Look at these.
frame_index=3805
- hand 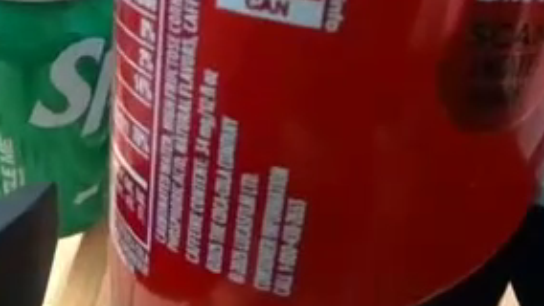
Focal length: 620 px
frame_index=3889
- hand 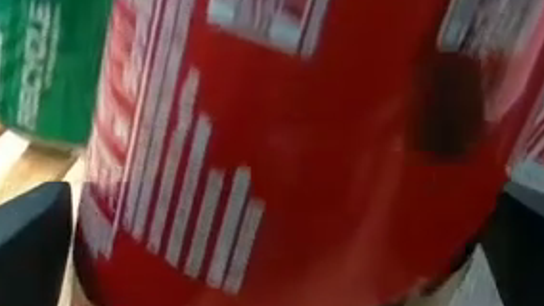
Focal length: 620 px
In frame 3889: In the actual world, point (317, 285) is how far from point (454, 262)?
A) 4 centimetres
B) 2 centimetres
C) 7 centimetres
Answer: B
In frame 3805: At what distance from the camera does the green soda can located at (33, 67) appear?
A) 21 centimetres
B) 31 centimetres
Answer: A
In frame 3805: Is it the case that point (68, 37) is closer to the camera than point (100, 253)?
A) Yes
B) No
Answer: A
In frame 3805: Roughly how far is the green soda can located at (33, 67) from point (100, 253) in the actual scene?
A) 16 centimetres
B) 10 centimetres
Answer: B
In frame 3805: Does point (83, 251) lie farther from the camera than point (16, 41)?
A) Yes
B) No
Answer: A
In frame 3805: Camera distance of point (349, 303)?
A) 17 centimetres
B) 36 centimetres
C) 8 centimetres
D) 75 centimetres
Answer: C
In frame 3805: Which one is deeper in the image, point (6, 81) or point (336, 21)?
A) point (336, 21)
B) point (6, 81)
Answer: B
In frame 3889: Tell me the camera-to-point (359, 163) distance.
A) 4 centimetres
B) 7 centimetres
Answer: B
